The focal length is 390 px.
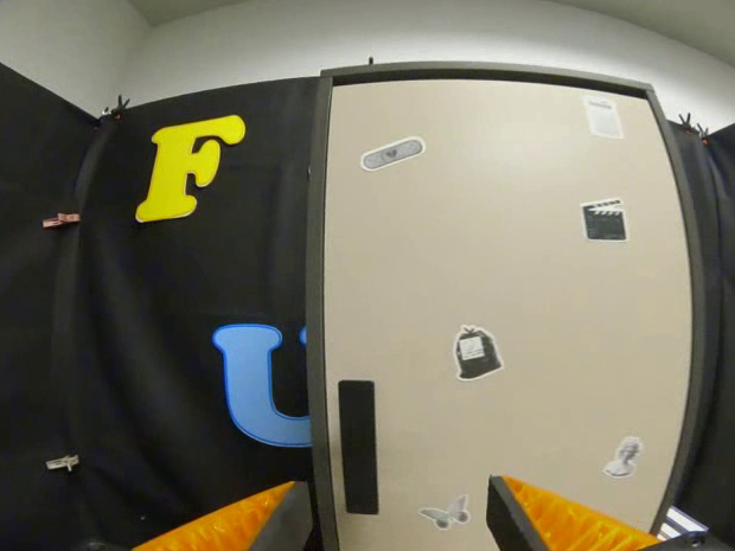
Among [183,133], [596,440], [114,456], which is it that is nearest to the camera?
[596,440]

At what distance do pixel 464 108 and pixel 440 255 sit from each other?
6.81 inches

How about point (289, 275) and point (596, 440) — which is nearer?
point (596, 440)

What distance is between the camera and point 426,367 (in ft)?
1.039

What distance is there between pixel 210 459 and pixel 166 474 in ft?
0.459

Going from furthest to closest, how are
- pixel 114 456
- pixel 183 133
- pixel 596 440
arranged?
pixel 183 133
pixel 114 456
pixel 596 440

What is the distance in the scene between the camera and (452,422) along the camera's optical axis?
0.306 m

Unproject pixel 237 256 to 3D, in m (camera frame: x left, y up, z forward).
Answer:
(0.271, 0.050, 0.783)

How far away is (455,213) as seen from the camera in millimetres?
329

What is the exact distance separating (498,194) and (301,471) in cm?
70.4

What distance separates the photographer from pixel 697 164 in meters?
0.807

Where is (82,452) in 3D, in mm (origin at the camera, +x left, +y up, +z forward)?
(719, -456, 662)

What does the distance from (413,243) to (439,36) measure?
990 mm

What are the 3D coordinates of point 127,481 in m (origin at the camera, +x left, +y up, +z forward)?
(0.601, -0.538, 0.675)

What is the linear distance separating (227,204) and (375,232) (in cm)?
58.2

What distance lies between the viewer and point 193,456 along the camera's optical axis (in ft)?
2.295

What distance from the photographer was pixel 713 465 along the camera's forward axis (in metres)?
0.615

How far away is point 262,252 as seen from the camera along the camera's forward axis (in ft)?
2.566

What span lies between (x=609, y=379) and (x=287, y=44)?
119.7 cm

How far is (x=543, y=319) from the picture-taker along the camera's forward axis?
0.304 metres

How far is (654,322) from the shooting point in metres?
0.285

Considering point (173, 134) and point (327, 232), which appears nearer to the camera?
point (327, 232)

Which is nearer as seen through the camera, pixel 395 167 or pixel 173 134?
pixel 395 167
